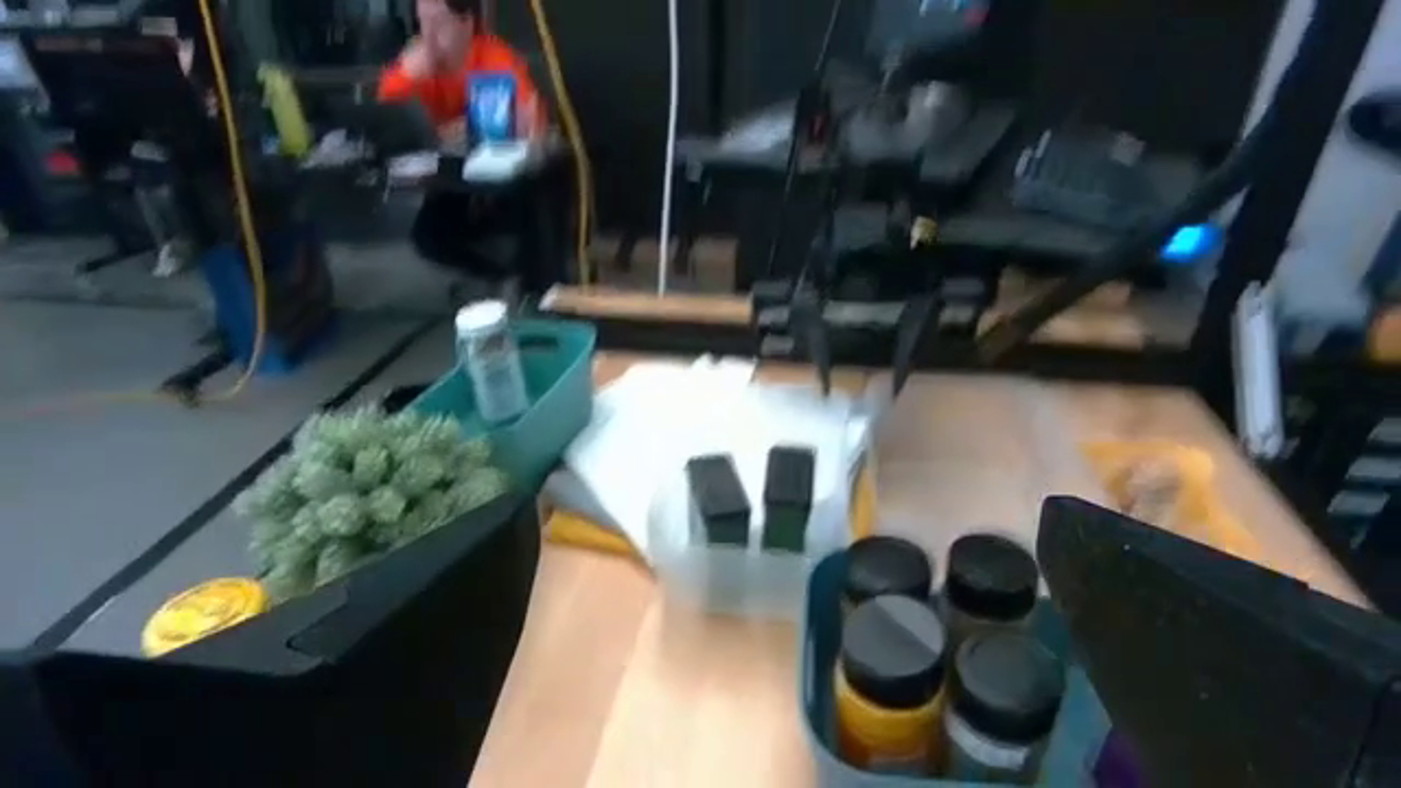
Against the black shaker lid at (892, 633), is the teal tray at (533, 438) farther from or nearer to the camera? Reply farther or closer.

farther

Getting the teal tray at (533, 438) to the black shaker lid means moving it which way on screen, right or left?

right

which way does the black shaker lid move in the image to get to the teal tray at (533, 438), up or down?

up

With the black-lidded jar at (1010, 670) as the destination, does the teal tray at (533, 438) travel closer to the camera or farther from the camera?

closer

